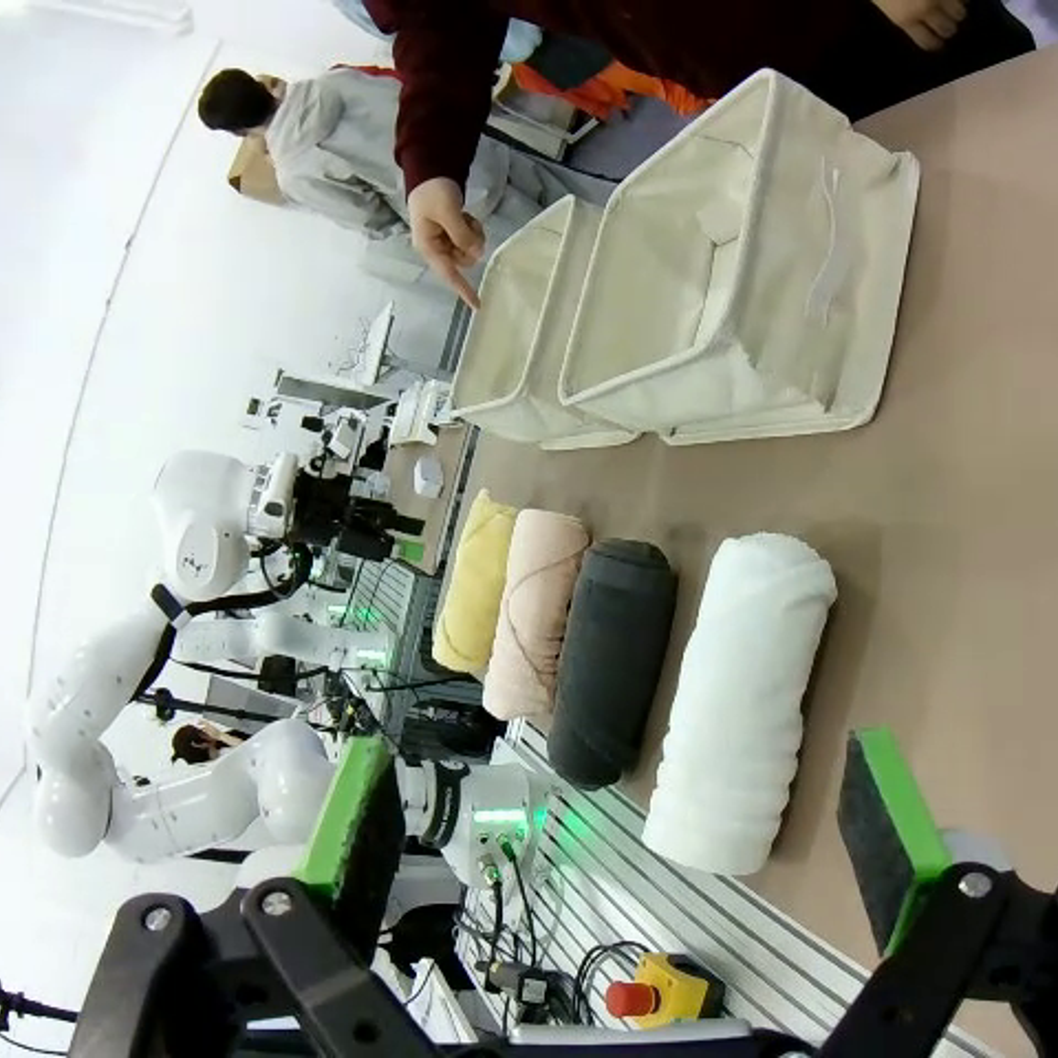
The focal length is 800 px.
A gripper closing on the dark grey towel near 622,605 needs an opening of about 0.079 m.
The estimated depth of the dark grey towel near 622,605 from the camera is 0.632 m.
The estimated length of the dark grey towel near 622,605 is 0.209 m.
